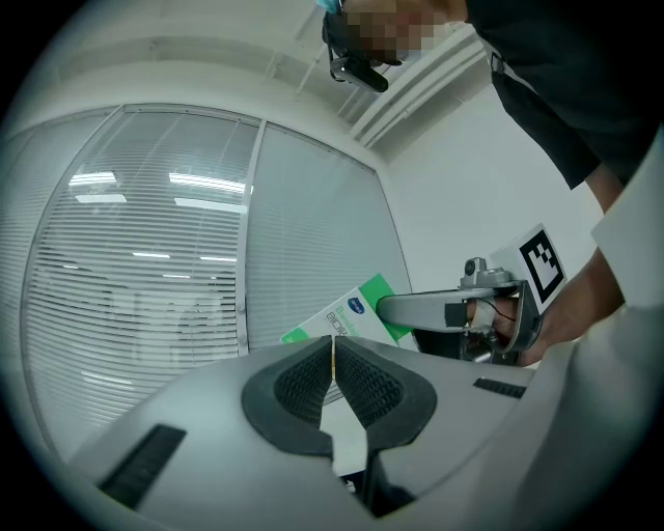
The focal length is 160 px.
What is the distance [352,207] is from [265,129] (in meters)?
0.811

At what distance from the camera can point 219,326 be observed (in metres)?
0.441

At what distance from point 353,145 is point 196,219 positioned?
5.004 feet

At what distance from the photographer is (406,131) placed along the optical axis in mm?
1316

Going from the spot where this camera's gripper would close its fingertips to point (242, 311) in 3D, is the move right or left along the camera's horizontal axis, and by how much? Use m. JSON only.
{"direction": "left", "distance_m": 0.316}

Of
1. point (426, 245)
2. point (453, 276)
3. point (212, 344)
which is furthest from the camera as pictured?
point (426, 245)

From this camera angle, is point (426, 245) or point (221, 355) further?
point (426, 245)

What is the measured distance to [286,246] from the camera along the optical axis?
26.40 inches

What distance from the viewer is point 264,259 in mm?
598

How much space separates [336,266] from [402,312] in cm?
66.0

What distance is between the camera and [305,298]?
0.646m

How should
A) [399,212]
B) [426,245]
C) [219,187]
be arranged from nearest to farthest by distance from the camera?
1. [219,187]
2. [426,245]
3. [399,212]

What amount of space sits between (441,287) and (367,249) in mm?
630

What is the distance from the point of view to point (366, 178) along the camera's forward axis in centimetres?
125.6

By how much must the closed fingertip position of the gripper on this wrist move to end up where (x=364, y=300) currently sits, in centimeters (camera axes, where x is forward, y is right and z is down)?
(2.7, 2.1, -2.1)

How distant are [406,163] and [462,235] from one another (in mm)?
914

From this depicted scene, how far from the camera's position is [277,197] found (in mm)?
716

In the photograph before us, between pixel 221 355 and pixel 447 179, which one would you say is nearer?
pixel 221 355

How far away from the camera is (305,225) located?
75.8cm

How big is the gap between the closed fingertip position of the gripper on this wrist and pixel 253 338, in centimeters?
51.9

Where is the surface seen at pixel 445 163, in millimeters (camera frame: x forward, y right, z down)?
(1008, 953, -855)

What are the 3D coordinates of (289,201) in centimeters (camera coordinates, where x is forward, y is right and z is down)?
(74.7, -21.3, -32.1)

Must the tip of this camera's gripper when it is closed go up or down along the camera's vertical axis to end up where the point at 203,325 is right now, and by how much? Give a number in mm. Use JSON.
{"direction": "down", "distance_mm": 147}

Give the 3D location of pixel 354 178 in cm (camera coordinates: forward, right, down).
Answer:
(114.6, 17.6, -68.4)

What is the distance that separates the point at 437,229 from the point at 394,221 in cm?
35.6

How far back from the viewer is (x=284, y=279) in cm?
62.2

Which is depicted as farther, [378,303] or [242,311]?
[242,311]
